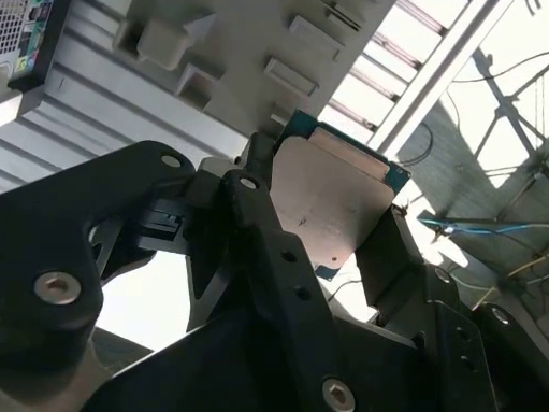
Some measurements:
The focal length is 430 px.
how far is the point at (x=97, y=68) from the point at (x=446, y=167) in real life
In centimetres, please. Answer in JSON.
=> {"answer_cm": 118.4}
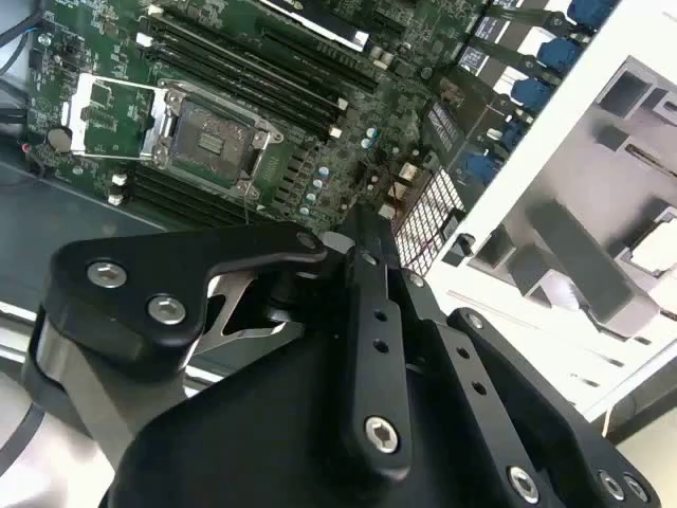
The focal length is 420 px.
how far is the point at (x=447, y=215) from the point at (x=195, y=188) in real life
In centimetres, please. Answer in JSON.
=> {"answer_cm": 23.1}
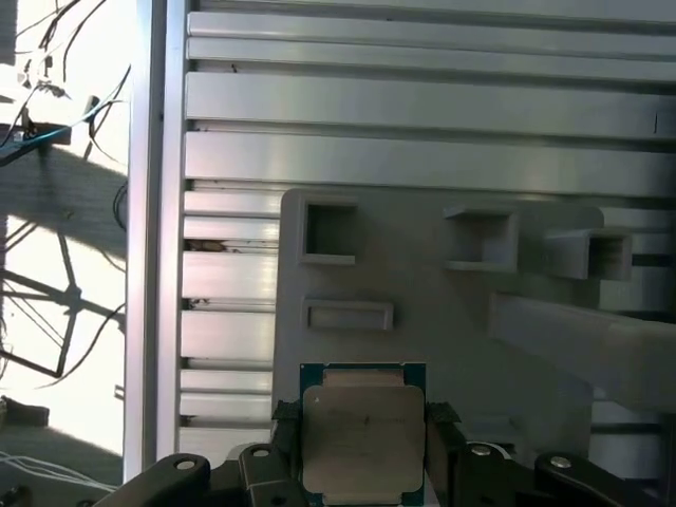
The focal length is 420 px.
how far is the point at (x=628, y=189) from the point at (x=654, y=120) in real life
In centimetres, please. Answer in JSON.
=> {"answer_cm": 5.0}
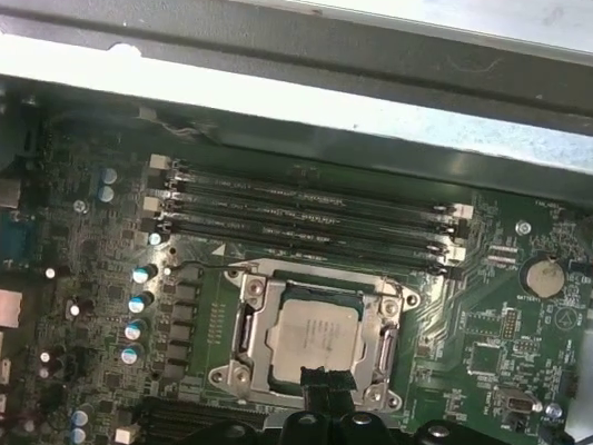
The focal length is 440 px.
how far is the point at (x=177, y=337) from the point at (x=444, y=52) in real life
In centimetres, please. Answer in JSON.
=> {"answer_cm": 19.4}
